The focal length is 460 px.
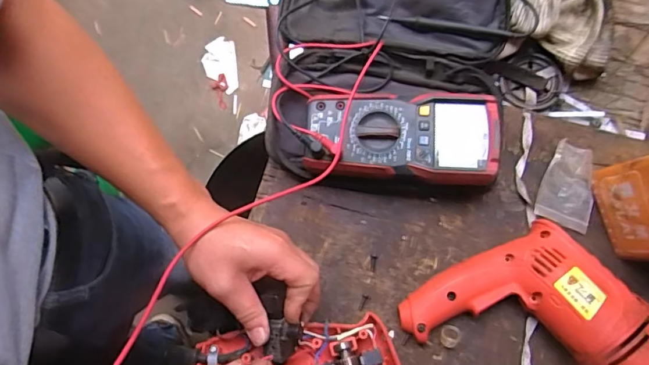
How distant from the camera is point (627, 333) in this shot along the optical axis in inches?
15.06

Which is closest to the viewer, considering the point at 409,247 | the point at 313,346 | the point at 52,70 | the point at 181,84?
the point at 52,70

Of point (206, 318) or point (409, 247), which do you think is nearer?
point (206, 318)

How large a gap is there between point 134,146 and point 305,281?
173mm

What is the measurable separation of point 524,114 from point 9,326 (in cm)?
48.8

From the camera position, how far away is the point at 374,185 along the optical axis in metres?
0.464

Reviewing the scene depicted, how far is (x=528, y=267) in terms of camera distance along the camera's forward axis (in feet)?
1.397

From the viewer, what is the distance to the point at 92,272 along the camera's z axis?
444 mm

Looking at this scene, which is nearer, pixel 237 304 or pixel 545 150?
pixel 237 304

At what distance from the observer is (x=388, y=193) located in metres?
0.466

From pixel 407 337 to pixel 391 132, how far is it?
0.649 feet

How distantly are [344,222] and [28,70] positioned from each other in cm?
29.7

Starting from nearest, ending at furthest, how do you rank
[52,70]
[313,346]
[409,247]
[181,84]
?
[52,70]
[313,346]
[409,247]
[181,84]

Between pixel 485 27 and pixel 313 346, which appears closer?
pixel 313 346

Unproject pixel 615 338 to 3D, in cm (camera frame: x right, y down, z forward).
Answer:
(24.2, 13.0, 38.3)

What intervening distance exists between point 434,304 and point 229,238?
201mm

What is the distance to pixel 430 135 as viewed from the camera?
1.434ft

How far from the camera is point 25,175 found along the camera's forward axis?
0.361 meters

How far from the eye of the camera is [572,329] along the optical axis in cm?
40.2

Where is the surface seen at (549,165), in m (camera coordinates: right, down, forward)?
(0.230, -0.018, 0.471)

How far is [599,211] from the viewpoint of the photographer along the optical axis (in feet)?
1.527

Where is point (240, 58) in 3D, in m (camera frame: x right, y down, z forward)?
(-0.257, -0.378, 1.411)

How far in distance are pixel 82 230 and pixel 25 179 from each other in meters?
0.096
